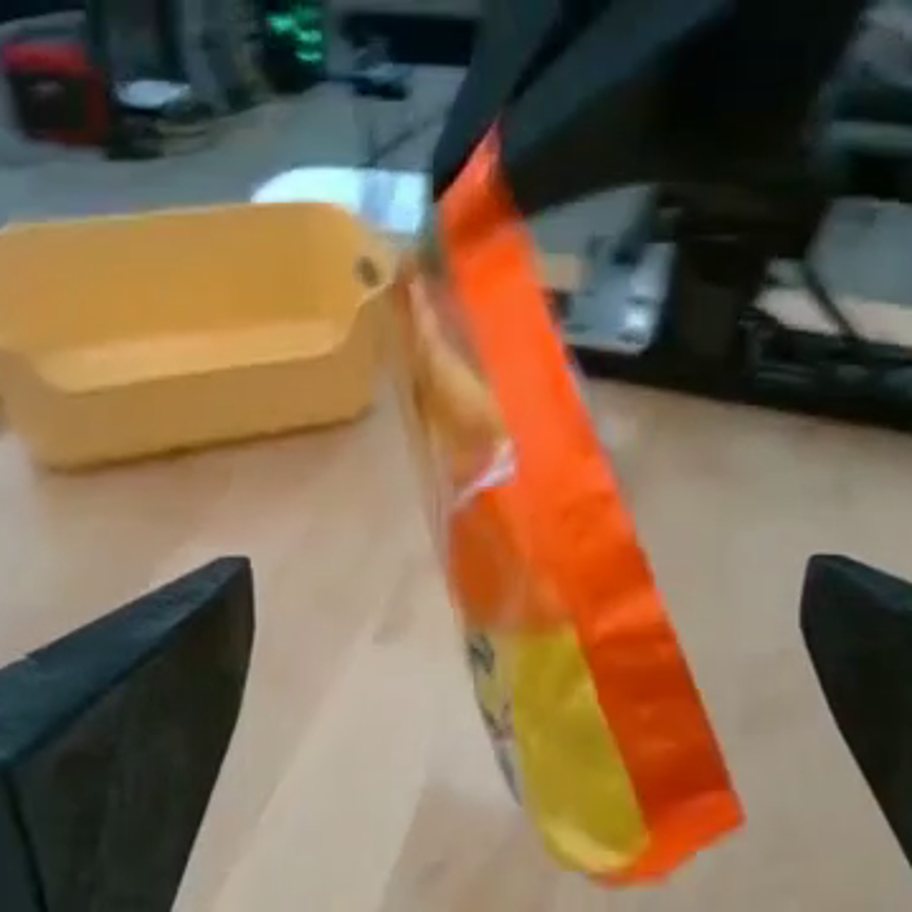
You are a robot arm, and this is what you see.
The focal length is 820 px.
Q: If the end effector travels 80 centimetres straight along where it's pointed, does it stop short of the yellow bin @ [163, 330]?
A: no
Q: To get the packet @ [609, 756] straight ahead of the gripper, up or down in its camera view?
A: down
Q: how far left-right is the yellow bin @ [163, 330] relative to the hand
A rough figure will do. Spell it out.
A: nineteen centimetres left
